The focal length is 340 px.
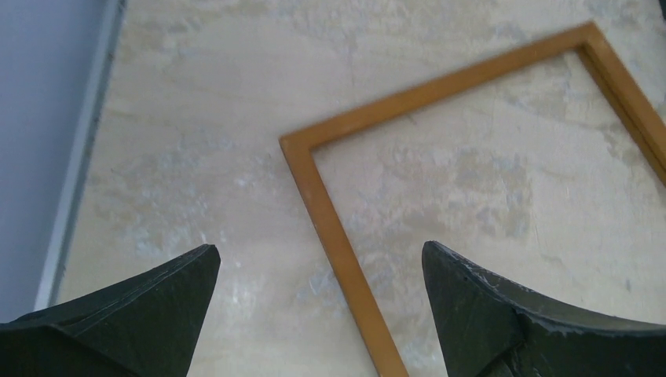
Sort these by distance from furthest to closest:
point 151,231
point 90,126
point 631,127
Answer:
point 631,127, point 90,126, point 151,231

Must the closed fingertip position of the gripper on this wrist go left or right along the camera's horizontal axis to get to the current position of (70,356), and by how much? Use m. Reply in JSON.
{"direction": "left", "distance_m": 0.044}

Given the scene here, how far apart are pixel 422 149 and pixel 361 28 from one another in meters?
0.14

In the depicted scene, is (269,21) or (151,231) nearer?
(151,231)

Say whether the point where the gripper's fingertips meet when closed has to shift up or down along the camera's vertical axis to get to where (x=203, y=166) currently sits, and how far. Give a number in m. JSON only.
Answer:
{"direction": "up", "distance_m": 0.047}

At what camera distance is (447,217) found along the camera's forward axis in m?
0.30

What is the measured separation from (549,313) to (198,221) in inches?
10.47

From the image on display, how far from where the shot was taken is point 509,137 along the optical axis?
31.9 cm

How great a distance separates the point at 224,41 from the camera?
1.064 ft

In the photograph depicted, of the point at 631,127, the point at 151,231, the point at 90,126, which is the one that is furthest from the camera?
the point at 631,127

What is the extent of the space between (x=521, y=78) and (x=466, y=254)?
0.19 metres

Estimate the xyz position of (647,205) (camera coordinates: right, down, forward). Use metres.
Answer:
(0.289, 0.013, 0.312)

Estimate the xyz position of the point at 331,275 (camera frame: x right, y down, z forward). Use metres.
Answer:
(-0.005, 0.069, 0.279)

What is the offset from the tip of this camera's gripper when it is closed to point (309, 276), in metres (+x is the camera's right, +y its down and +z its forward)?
(-0.015, 0.044, 0.129)

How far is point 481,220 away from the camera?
298mm

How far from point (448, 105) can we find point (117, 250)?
1.044 feet

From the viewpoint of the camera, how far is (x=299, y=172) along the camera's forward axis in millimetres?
278

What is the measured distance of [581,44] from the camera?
1.095 feet

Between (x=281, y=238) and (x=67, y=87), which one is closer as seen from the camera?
(x=281, y=238)

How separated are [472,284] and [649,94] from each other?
393 millimetres

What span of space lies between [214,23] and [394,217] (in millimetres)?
256

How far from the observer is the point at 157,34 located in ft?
1.05

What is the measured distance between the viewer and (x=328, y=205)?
0.900ft

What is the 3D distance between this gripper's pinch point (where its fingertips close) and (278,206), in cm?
14.8

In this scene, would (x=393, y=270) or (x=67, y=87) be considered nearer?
(x=393, y=270)

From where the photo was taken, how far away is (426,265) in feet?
0.47

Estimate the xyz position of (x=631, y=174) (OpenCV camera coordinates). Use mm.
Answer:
(280, -16, 319)
